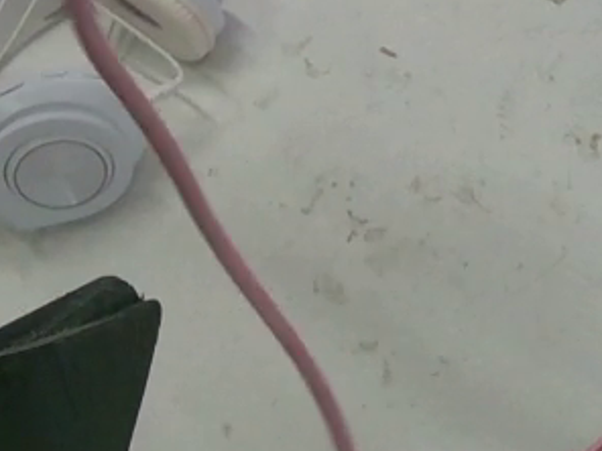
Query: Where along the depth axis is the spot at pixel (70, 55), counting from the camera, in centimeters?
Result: 55.2 cm.
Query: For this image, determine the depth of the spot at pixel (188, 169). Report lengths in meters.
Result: 0.457 m.
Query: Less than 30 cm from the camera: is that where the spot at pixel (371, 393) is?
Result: Nope.
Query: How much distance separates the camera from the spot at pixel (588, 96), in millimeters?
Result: 405 mm.
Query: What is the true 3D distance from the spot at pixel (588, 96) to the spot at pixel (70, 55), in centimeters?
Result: 31.4 cm.
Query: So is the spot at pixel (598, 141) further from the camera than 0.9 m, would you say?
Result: Nope.
